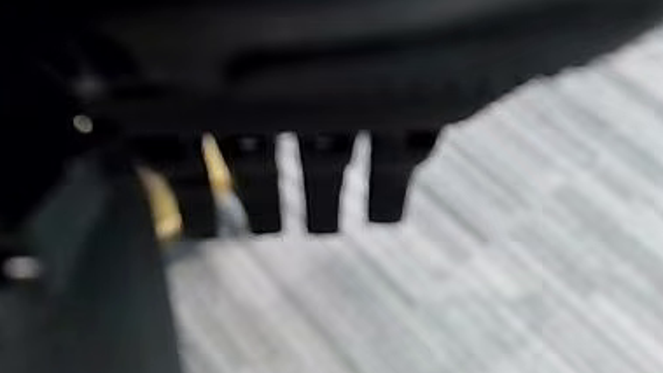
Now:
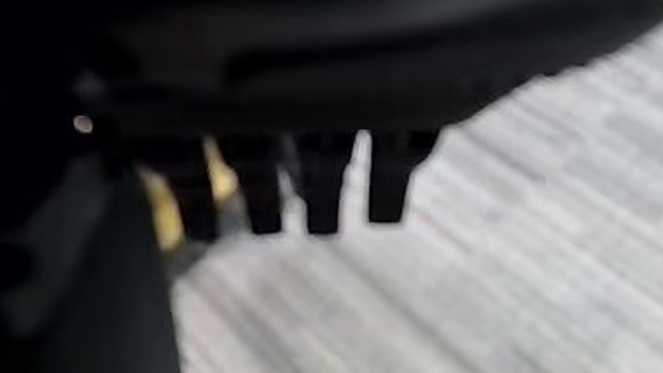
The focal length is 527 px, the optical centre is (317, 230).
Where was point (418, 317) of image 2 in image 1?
[358, 369]
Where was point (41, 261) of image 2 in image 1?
on the gripper
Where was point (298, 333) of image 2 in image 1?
out of view
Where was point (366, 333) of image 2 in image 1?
out of view
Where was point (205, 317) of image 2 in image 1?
hidden
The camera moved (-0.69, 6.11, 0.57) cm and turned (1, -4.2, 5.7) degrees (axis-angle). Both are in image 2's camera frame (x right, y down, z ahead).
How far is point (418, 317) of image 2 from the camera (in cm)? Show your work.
In image 1: (358, 369)
Lens distortion: small
Corrected for the turn = (358, 369) rotated by (-1, 4.2, -5.7) degrees = (412, 373)
Disparity in y = 373 − 317 = 56 px
Pixels from centre = 373 − 230 = 143 px
Depth = (focal length × move down − pixels from centre × move ahead) ÷ disparity = (527 × 6.11 − 143 × 0.57) ÷ 56 = (3219.97 − 81.51) ÷ 56 = 3138.46 ÷ 56 = 56.0 cm
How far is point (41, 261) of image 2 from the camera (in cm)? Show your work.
In image 1: it moves with the camera, so can't triangulate
Depth by eye ≈ 6.1 cm
